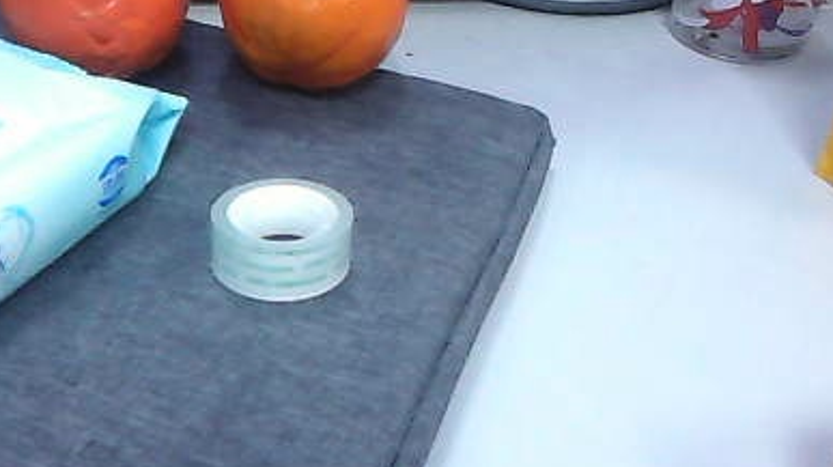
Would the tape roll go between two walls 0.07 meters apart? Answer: Yes.
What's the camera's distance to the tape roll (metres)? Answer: 0.312 meters.
